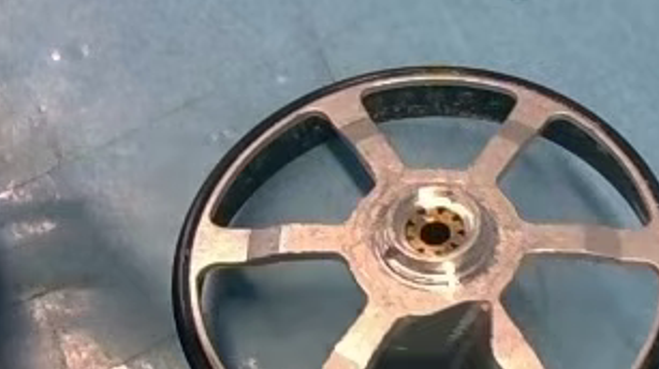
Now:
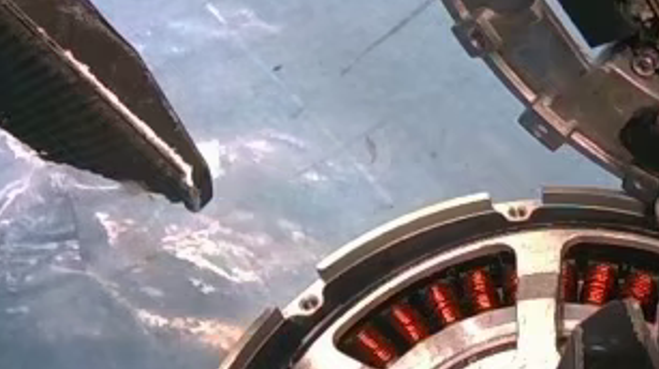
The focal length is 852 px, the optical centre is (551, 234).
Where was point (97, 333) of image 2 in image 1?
out of view
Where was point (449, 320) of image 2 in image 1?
out of view
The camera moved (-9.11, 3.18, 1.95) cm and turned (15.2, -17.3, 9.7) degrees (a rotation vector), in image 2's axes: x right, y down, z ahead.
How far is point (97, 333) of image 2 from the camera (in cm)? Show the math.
Same point in image 1: out of view, so can't triangulate
Depth ≈ 16.1 cm
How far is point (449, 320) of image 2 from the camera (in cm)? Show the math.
Same point in image 1: out of view, so can't triangulate
Depth ≈ 12.0 cm
